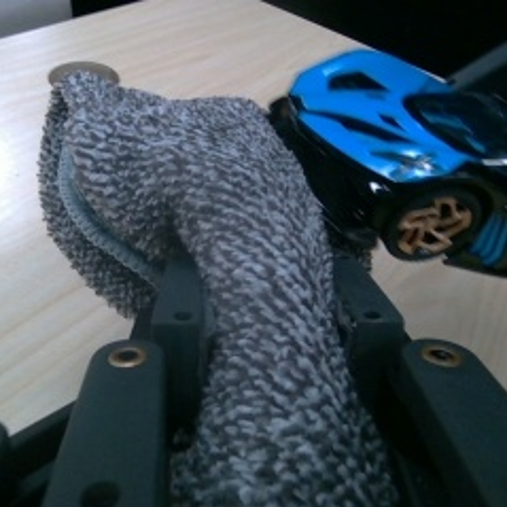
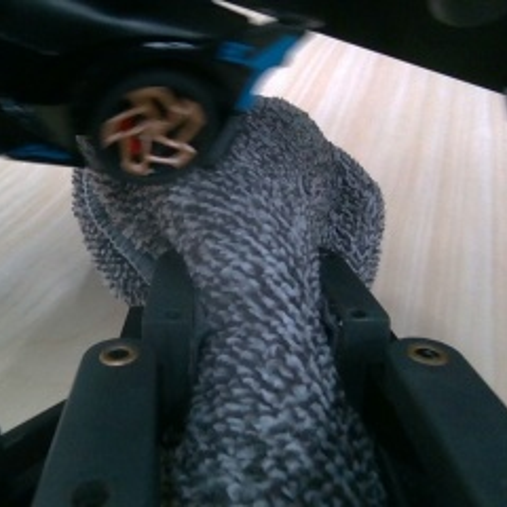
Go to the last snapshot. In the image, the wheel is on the left.
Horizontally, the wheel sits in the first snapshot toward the right.
